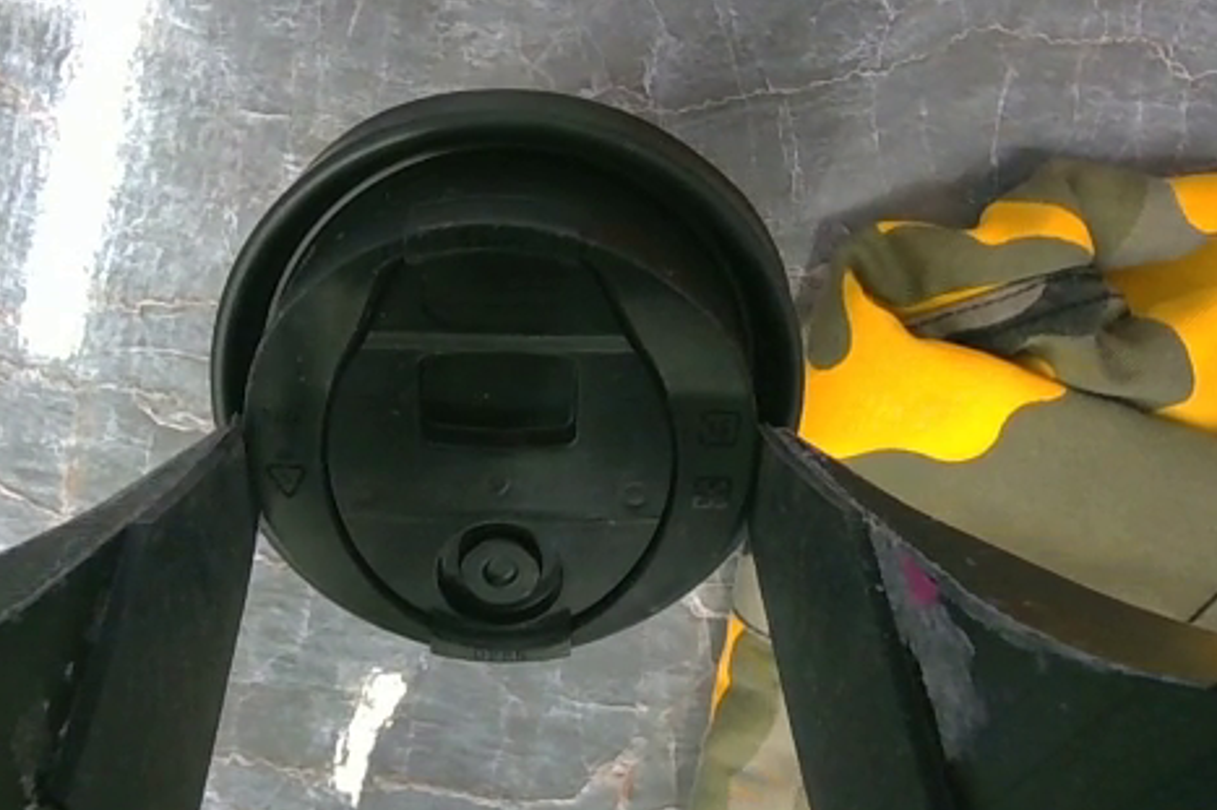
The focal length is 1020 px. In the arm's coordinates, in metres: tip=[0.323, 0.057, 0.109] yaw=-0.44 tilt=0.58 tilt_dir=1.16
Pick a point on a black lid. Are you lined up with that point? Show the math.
Black lid: at (509, 402)
Spot straight below the gripper: (500, 452)
Gap right in the picture ≈ 0.001 m
Gap up in the picture ≈ 0.012 m
Picture right, in the arm's axes = (cos(yaw), sin(yaw)) = (cos(-0.44), sin(-0.44)) = (0.905, -0.426)
Picture up, in the arm's axes = (-sin(yaw), cos(yaw)) = (0.426, 0.905)
Move = gap right × picture right + gap up × picture up = 0.001 × (0.905, -0.426) + 0.012 × (0.426, 0.905) = (0.006, 0.010) m
New position = tip + move = (0.323, 0.057) + (0.006, 0.010) = (0.329, 0.067) m
Distance to move = √(0.006² + 0.010²) = 0.012 m
Lined up (within 0.02 m)? 0.012 < 0.02, so yes
